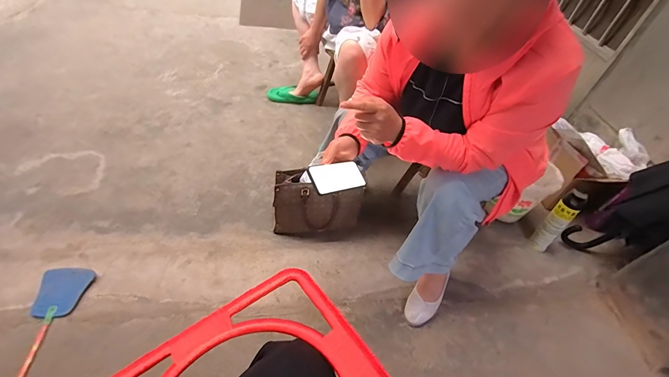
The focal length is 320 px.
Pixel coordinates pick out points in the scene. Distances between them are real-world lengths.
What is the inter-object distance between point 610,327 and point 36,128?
239.3cm

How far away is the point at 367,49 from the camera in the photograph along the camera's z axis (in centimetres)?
103.1

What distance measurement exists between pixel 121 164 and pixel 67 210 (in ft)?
0.87

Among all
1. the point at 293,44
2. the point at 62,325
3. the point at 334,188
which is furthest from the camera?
the point at 293,44

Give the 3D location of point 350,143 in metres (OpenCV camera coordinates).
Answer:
(0.039, -0.113, 0.799)

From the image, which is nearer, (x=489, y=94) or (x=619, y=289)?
(x=489, y=94)

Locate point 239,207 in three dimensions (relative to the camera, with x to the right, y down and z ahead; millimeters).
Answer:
(-364, 71, 1225)

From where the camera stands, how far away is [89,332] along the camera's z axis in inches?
33.23

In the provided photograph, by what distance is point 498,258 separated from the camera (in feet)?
3.74

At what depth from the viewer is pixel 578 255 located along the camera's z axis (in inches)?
46.13

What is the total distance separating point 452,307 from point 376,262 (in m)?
0.27

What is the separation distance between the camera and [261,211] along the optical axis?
1218 mm

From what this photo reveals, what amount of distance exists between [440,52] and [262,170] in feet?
2.92

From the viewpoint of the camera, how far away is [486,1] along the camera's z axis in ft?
1.85

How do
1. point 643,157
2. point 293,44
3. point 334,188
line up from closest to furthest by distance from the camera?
point 334,188 → point 643,157 → point 293,44

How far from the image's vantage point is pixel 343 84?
43.71 inches

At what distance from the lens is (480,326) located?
95.8 cm

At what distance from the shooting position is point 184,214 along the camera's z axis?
1178 millimetres

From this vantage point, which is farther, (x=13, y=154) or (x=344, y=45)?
(x=13, y=154)

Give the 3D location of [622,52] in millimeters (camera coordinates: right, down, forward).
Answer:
(1142, -538, 1272)

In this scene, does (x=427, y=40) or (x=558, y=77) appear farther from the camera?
(x=427, y=40)

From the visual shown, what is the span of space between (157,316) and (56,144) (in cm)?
100.8

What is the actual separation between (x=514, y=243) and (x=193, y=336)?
1160 millimetres
